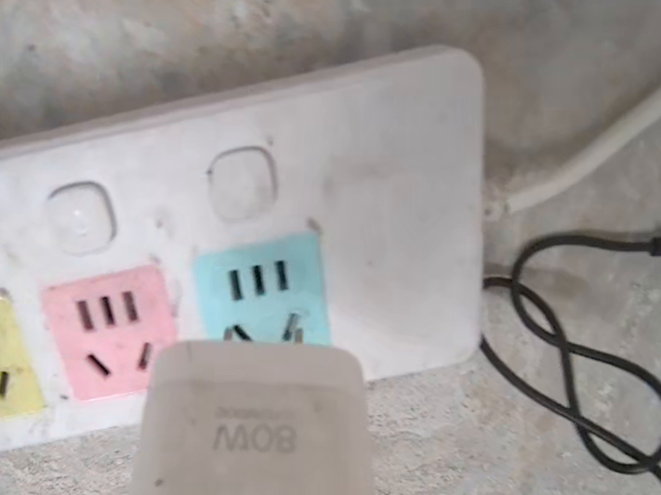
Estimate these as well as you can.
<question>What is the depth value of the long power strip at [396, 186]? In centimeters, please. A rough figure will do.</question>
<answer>approximately 17 cm</answer>
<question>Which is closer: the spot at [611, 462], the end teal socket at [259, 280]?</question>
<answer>the end teal socket at [259, 280]</answer>
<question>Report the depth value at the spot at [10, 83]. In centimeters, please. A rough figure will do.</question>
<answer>approximately 18 cm</answer>
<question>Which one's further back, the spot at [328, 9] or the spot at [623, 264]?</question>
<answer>the spot at [623, 264]</answer>
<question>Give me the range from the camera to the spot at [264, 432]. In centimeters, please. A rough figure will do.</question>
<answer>approximately 8 cm</answer>
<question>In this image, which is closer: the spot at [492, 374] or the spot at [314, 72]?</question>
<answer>the spot at [314, 72]</answer>
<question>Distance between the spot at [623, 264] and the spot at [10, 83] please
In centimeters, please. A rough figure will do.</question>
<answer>approximately 20 cm</answer>
